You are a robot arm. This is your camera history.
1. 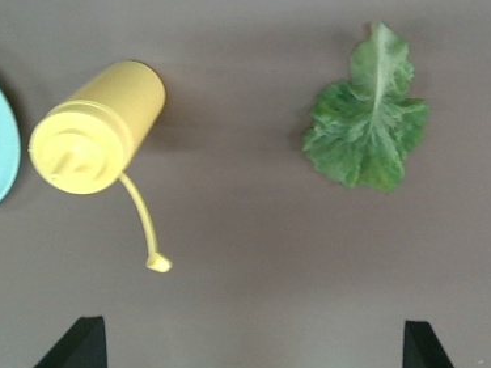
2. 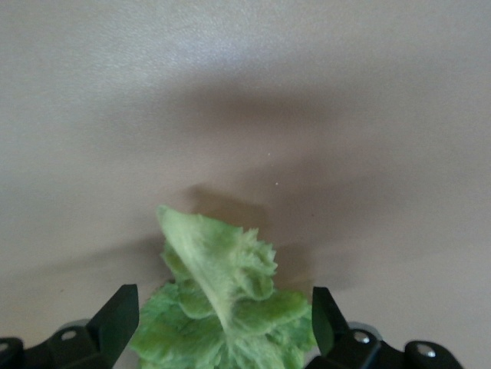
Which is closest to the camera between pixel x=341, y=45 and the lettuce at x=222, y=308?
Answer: pixel x=341, y=45
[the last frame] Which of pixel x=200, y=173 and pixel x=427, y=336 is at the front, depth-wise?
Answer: pixel x=200, y=173
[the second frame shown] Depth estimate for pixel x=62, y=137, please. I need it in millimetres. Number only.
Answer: 149
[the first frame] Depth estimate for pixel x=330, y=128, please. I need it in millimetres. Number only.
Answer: 491
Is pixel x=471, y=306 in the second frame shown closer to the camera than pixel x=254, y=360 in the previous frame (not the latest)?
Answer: yes
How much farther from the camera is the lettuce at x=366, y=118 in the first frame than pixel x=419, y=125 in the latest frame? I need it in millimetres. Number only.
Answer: 334
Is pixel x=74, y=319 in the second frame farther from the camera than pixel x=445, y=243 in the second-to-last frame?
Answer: no
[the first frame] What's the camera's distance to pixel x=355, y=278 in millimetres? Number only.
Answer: 588
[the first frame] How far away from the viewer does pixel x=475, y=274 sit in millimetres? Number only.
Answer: 577
